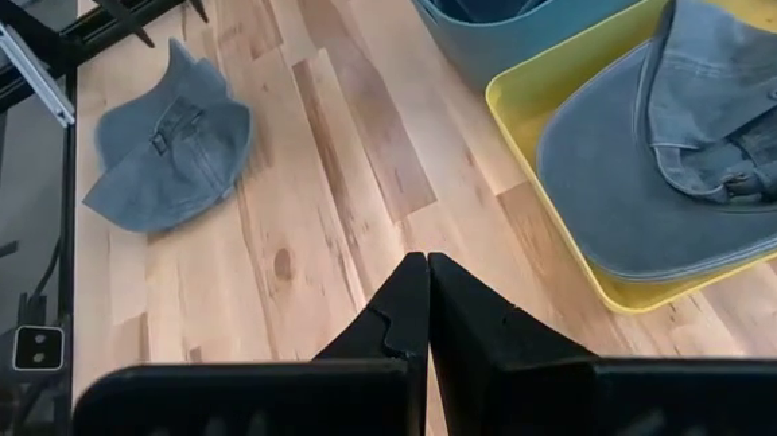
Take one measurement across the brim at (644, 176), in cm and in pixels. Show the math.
Physical span ~ 15.2 cm
Edges: (570, 100), (730, 264)
Span in the image = sqrt((730 - 570)**2 + (264 - 100)**2) = 229 px
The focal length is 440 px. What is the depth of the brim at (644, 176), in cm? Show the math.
Depth = focal length * physical span / span in the image = 440 * 15.2 / 229 = 29.2 cm
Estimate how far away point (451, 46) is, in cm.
35.0
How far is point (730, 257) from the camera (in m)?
0.236
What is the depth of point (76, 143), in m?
0.587
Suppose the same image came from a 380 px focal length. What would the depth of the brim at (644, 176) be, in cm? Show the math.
Depth = focal length * physical span / span in the image = 380 * 15.2 / 229 = 25.2 cm
